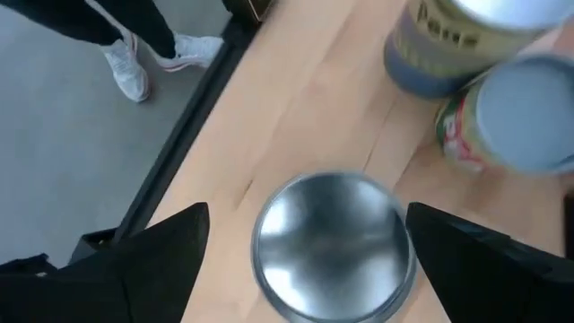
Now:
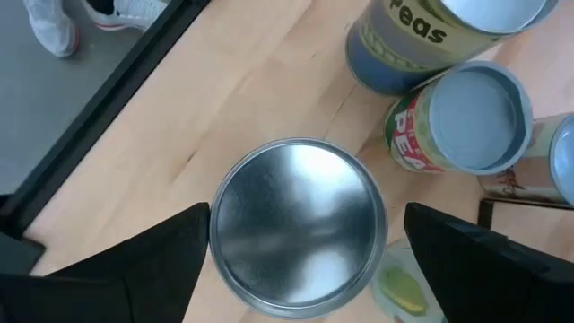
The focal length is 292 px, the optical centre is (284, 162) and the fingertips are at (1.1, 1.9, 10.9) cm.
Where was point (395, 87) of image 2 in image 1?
[441, 89]
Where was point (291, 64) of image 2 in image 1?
[332, 83]
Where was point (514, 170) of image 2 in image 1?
out of view
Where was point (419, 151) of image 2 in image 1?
[474, 154]
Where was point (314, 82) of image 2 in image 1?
[357, 98]
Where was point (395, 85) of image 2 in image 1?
[440, 87]
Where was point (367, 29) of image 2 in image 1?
[400, 42]
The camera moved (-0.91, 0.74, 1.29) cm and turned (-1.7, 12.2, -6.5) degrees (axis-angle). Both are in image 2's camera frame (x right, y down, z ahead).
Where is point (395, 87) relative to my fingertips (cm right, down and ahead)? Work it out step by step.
In image 1: (441, 89)
Lens distortion: small
Without the rotation = (441, 89) rotated by (1.7, -12.2, 6.5) degrees = (376, 100)
Parallax in x = 376 - 395 = -19 px
Pixels from centre = 376 - 284 = 92 px
Depth = (focal length × move right - pixels from centre × move ahead) / parallax = (292 × (-0.91) - 92 × 1.29) / (-19) = (-265.72 - 118.68) / (-19) = -384.4 / (-19) = 20.2 cm
Right of the camera = (x - centre x) × depth / focal length = (395 - 284) × 20.2 / 292 = 7.7 cm
Down from the camera = (y - centre y) × depth / focal length = (87 - 162) × 20.2 / 292 = -5.2 cm
From the fingertips = (right, down, depth) - fingertips = (7.7, -5.2, 20.2) - (1.1, 1.9, 10.9) = (6.6, -7.1, 9.3) cm
Between the fingers? no
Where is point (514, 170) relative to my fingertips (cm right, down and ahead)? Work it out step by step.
In image 1: out of view, so can't triangulate
Estimated depth ≈ 18.9 cm
Right of the camera ≈ 15.1 cm
Down from the camera ≈ 0.5 cm
From the fingertips = (right, down, depth) - fingertips = (15.1, 0.5, 18.9) - (1.1, 1.9, 10.9) = (14.0, -1.4, 8.0) cm
Between the fingers? no
